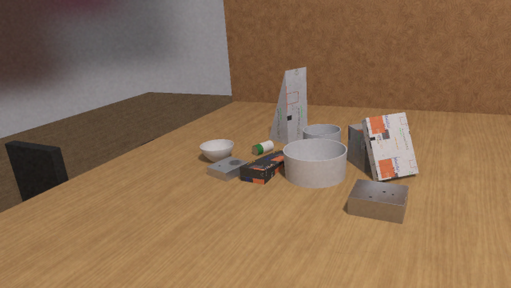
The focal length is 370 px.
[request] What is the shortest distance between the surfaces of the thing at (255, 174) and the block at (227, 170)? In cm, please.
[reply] About 0.8 centimeters.
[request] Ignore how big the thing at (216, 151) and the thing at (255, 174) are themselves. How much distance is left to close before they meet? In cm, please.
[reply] About 7.3 centimeters.
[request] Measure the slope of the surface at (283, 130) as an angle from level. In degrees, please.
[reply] About 90°.
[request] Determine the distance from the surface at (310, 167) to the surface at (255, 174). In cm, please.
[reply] About 11.6 centimeters.
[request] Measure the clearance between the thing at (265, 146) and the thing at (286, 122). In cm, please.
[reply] About 5.2 centimeters.
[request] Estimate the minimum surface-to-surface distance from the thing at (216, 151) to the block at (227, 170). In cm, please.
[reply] About 1.1 centimeters.
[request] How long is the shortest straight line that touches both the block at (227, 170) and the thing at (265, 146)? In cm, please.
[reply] About 7.1 centimeters.
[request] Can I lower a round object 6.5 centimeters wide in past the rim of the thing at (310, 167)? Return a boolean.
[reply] True
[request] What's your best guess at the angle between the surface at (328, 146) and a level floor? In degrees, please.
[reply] About 87°.
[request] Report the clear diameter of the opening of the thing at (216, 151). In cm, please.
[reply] About 7.8 centimeters.
